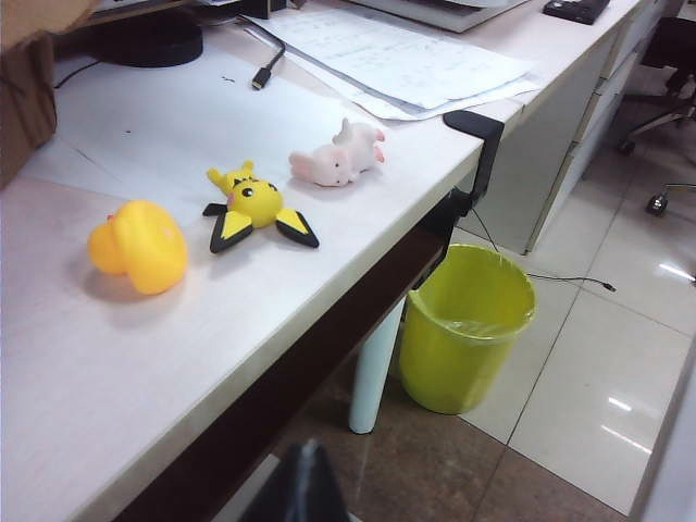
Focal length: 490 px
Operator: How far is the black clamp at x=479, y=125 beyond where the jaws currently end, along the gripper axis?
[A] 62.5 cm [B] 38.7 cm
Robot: B
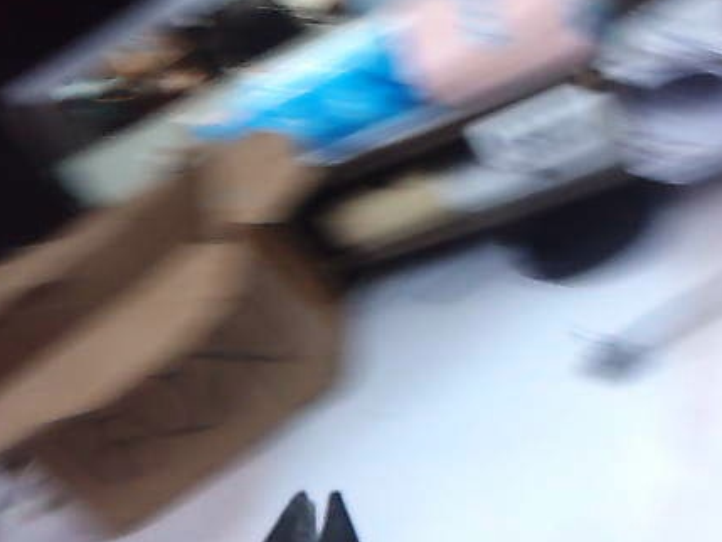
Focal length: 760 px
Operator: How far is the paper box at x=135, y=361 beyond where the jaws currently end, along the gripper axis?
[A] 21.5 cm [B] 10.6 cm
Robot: A
